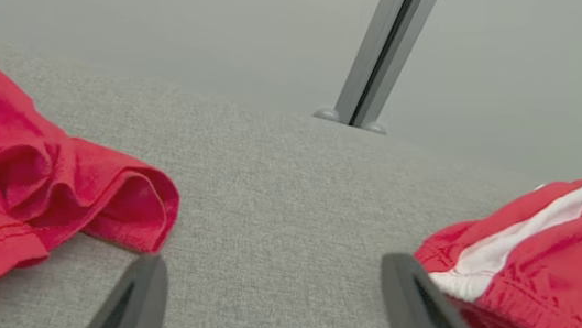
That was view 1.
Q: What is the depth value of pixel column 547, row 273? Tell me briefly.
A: About 223 millimeters.
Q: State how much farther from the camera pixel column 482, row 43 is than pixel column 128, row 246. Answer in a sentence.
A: It's 509 millimeters deeper.
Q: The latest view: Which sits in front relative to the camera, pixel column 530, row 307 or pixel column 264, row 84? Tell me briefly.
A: pixel column 530, row 307
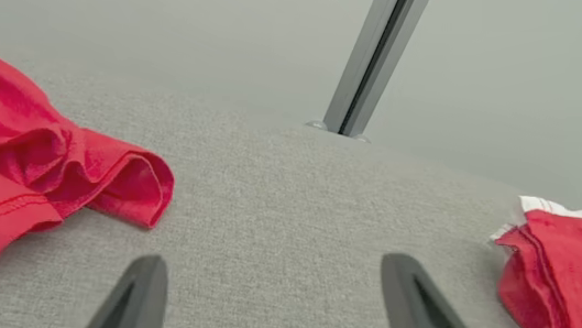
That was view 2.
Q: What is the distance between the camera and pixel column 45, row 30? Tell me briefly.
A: 701 millimeters, roughly.
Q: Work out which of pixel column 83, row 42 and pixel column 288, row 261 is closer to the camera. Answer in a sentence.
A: Pixel column 288, row 261 is the nearer one.
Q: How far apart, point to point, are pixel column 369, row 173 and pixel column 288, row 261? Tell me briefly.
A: Around 150 millimeters.
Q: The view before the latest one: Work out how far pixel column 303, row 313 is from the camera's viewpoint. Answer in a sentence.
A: I'd estimate 217 millimeters.
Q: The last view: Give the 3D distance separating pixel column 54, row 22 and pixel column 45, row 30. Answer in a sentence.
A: They're about 16 millimeters apart.
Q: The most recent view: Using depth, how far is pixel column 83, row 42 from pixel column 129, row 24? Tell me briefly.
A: Around 64 millimeters, point to point.
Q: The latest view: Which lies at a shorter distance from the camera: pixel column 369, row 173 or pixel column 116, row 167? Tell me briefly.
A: Pixel column 116, row 167.
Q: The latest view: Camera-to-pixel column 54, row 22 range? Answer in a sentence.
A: That's 698 millimeters.
